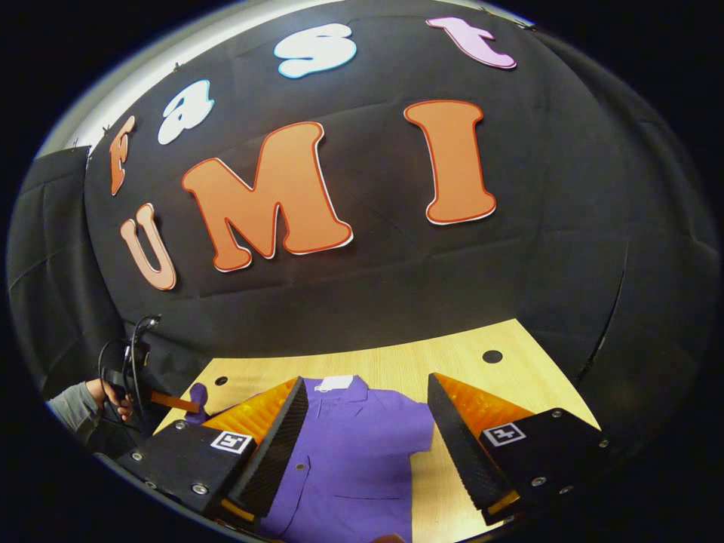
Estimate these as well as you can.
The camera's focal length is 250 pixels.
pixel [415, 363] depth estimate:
59.3 centimeters.
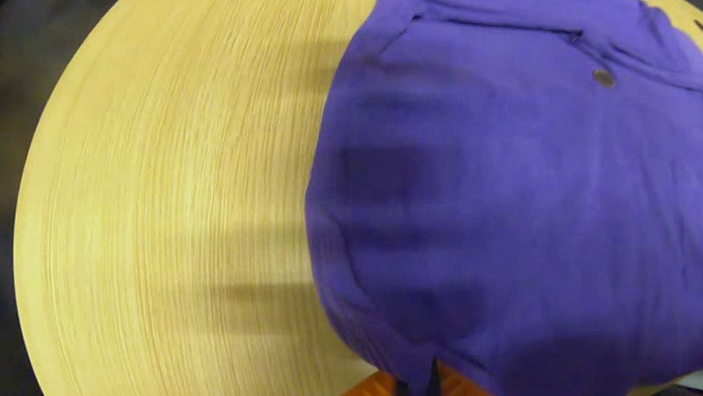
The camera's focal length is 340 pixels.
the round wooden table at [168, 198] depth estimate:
22.7 centimeters.
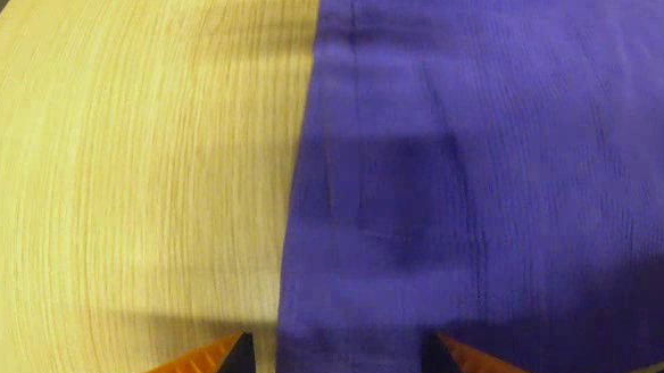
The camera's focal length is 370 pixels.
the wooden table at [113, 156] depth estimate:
17.2 centimeters.
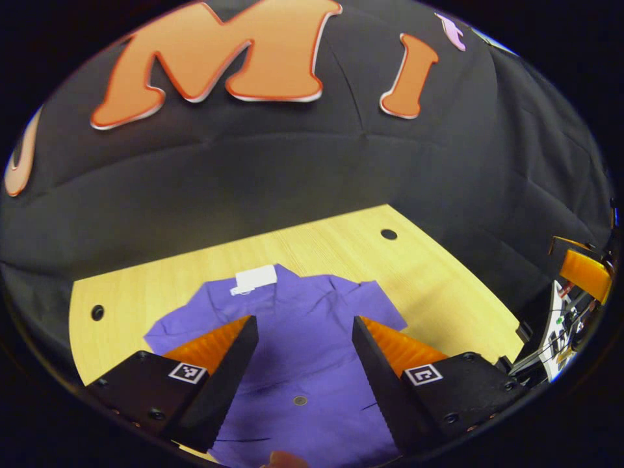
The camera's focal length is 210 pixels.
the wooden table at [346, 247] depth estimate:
56.8 centimeters.
